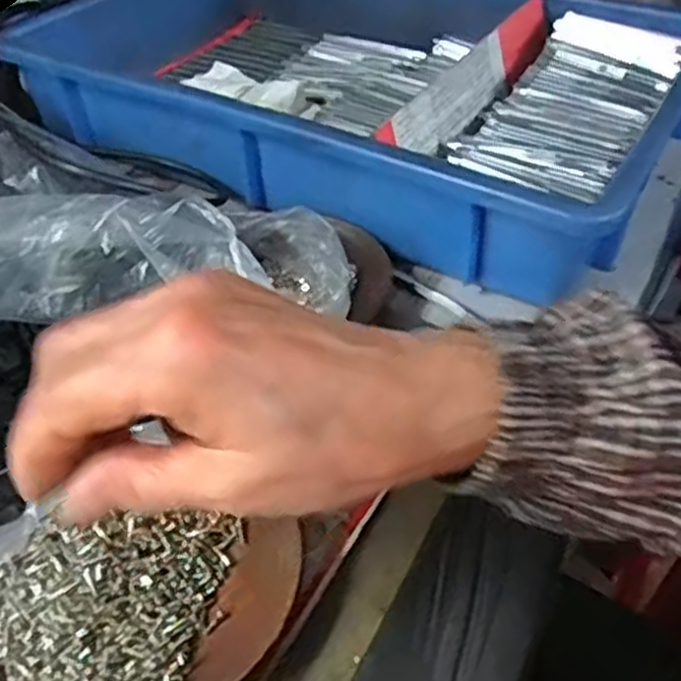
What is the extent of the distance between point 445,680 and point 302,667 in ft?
0.165

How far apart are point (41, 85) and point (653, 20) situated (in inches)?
17.17

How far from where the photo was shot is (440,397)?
215 mm

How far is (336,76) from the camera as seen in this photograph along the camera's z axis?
613mm

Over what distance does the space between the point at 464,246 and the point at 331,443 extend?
0.752 feet

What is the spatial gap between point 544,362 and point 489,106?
1.079ft

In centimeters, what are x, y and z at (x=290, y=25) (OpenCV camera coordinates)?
(-4.6, -29.1, 68.6)

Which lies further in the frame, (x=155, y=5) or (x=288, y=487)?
(x=155, y=5)

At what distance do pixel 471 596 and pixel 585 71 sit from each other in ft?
1.243

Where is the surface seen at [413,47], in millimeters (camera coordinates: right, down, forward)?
(63, -252, 638)

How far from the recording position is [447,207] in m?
0.390

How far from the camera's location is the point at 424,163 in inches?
15.16

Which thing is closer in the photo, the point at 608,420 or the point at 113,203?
the point at 608,420

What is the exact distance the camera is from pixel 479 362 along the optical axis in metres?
0.223

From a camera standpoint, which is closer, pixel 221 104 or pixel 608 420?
pixel 608 420

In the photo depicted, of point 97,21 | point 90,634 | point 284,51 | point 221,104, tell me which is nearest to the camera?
point 90,634

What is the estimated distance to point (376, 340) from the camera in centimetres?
21.9

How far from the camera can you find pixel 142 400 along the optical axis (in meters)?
0.195

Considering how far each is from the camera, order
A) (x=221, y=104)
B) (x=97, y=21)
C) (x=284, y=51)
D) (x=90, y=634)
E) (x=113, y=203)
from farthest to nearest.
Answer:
(x=284, y=51) > (x=97, y=21) > (x=221, y=104) > (x=113, y=203) > (x=90, y=634)

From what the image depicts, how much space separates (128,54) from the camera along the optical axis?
601 mm

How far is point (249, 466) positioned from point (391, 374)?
45 mm

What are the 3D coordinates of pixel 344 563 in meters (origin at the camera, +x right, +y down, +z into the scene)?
(0.002, 0.087, 0.301)

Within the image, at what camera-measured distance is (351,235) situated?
1.437ft
